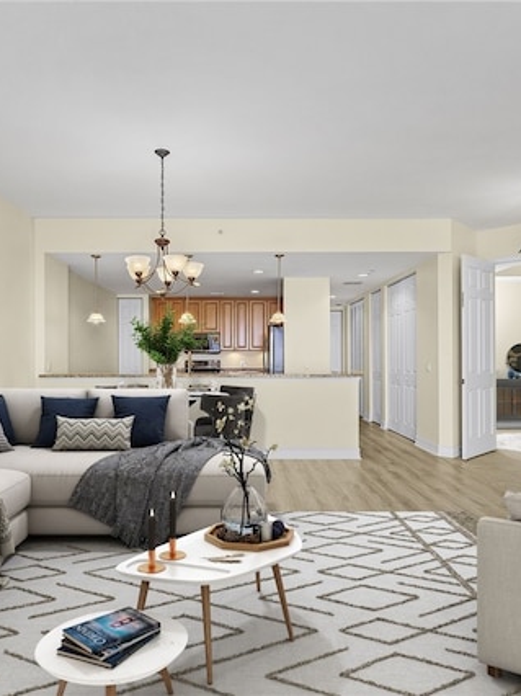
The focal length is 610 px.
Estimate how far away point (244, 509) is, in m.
2.63
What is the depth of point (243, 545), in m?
2.52
